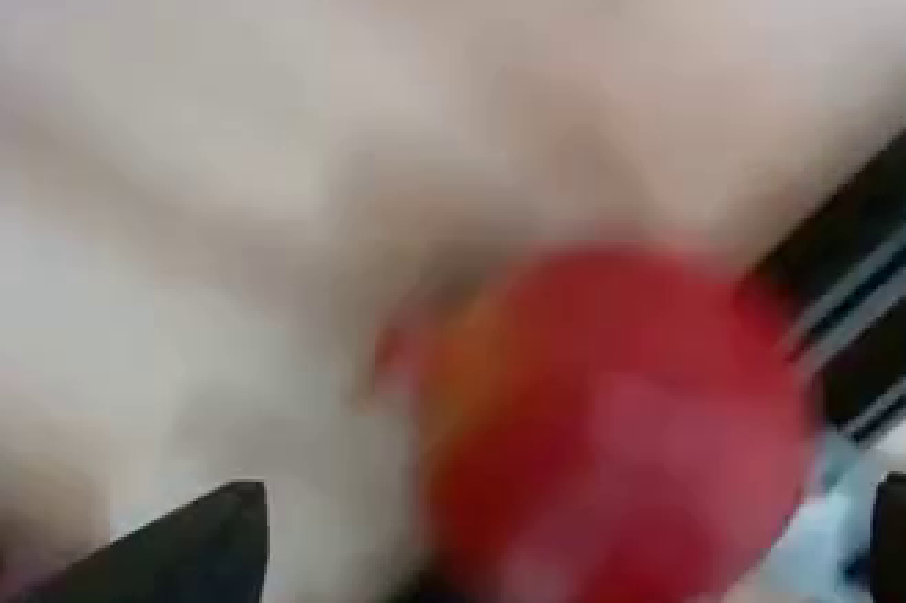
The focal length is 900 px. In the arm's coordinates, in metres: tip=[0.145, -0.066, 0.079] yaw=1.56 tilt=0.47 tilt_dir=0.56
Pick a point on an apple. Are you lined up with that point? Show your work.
Apple: pixel (618, 441)
Where the gripper would land: (427, 152)
Offset right in the picture: about 0.018 m
Offset up in the picture: about -0.023 m
Picture right, in the arm's axes = (cos(yaw), sin(yaw)) = (cos(1.56), sin(1.56)) = (0.011, 1.000)
Picture up, in the arm's axes = (-sin(yaw), cos(yaw)) = (-1.000, 0.011)
Move = offset right * picture right + offset up * picture up = 0.018 * (0.011, 1.000) + (-0.023) * (-1.000, 0.011) = (0.023, 0.018) m
New position = tip + move = (0.145, -0.066) + (0.023, 0.018) = (0.168, -0.048) m
Length of the move = sqrt(0.023^2 + 0.018^2) = 0.029 m
Lined up (within 0.02 m)? 0.029 >= 0.02, so no
